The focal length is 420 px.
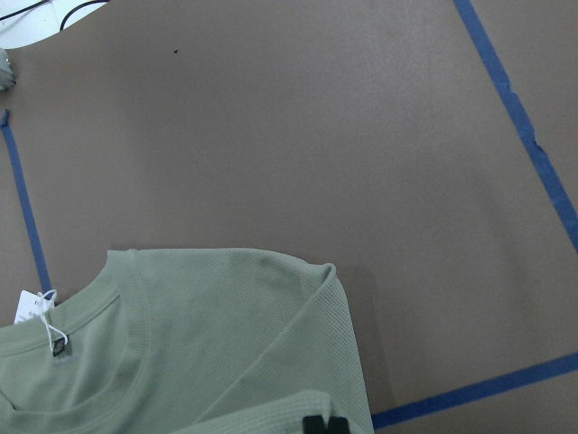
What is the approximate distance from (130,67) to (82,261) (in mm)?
174

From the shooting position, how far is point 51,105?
0.386 meters

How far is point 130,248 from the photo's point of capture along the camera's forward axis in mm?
350

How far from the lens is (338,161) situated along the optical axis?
309mm

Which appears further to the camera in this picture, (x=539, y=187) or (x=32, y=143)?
(x=32, y=143)

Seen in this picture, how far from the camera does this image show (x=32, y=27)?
53.1 cm

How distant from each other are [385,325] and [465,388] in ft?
0.208

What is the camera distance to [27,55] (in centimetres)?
40.0

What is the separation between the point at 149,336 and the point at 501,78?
322 millimetres

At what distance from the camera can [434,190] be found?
28.9cm

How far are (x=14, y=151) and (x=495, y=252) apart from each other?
420 mm

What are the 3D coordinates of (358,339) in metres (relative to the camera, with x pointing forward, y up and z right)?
(0.294, -0.087, 0.048)

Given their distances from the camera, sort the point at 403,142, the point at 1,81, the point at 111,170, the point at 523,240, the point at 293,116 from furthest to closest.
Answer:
the point at 1,81, the point at 111,170, the point at 293,116, the point at 403,142, the point at 523,240

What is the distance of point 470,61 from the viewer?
29.1 centimetres

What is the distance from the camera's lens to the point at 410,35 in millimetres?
304

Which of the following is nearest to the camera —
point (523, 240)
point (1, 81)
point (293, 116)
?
point (523, 240)

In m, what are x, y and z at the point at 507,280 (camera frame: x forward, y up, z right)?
(0.271, -0.042, 0.141)

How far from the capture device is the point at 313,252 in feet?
1.011

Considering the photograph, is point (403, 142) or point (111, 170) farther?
point (111, 170)

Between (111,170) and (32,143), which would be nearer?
(111,170)

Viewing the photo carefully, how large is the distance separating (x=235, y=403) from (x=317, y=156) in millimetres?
192

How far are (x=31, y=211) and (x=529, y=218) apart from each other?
40.7 centimetres

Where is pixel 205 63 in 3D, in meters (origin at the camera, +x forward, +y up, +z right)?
(0.347, 0.126, -0.070)
